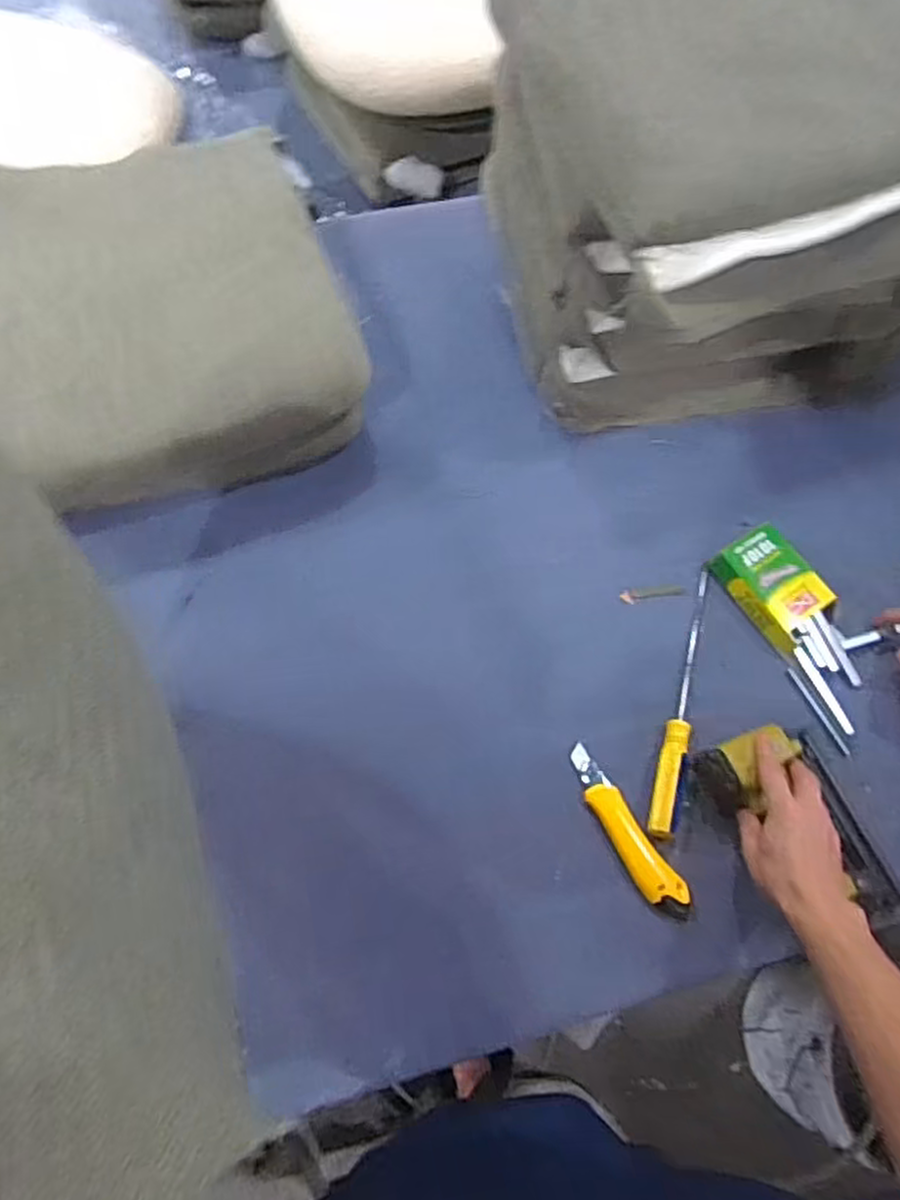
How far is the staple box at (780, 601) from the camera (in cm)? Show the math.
Edge pixels: (708, 562), (793, 658)
Physical span across the line of sight ≈ 13.8 cm
Span in the image = √((793 − 708)² + (658 − 562)²) = 128 px
Focal length ≈ 720 px
Distance from the camera = focal length × physical span / span in the image = 720 × 13.8 / 128 = 77.6 cm
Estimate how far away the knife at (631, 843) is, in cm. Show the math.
Edge pixels: (570, 753), (688, 918)
Physical span across the line of sight ≈ 19.3 cm
Span in the image = √((688 − 570)² + (918 − 753)²) = 203 px
Distance from the camera = focal length × physical span / span in the image = 720 × 19.3 / 203 = 68.5 cm
